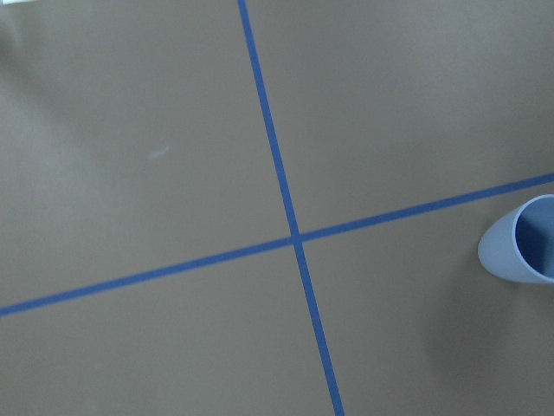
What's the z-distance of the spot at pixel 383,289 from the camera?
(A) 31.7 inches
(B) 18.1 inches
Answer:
B
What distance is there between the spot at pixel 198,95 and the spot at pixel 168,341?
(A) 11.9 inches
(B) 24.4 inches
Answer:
A
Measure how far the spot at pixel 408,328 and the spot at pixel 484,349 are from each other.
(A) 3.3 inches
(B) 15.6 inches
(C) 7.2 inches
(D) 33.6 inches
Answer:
A
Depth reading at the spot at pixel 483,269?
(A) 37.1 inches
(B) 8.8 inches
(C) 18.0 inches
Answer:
C
